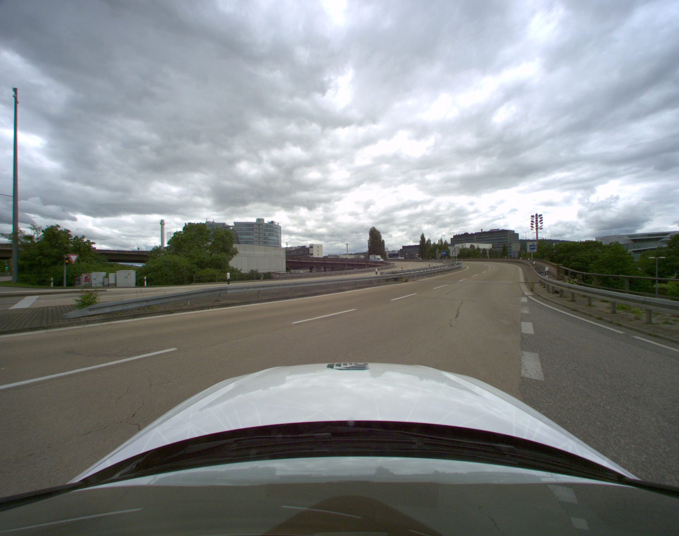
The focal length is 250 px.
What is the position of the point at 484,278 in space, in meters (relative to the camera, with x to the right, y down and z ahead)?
(12.80, 1.07, 23.19)

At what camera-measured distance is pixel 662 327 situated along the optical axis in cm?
605

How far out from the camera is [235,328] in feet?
21.0

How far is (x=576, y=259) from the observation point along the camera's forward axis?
2302 inches

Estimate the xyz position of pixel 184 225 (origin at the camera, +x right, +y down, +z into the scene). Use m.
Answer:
(-36.57, -9.20, 57.95)

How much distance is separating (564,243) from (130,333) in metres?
83.5

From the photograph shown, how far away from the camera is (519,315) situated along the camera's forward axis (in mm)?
7833

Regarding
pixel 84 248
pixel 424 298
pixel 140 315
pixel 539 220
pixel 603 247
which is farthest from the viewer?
pixel 539 220

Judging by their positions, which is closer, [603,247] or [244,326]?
[244,326]

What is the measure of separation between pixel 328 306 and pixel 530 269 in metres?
30.2

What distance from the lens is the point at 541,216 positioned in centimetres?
7400

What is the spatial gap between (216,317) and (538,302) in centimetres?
1213

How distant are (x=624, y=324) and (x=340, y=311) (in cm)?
764

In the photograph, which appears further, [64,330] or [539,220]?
[539,220]

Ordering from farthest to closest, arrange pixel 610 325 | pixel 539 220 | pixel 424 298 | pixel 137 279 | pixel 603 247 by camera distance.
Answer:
pixel 539 220
pixel 603 247
pixel 137 279
pixel 424 298
pixel 610 325

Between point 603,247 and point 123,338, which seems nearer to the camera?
point 123,338

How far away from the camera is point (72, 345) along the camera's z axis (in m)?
4.97

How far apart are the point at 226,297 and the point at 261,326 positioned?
6.61 m

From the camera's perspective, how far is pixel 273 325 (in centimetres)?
668

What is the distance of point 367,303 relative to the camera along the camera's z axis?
36.0 feet

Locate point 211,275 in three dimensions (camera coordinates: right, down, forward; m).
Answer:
(-16.82, 1.18, 32.28)

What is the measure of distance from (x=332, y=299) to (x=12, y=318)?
33.0ft

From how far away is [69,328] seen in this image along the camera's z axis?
6356 mm
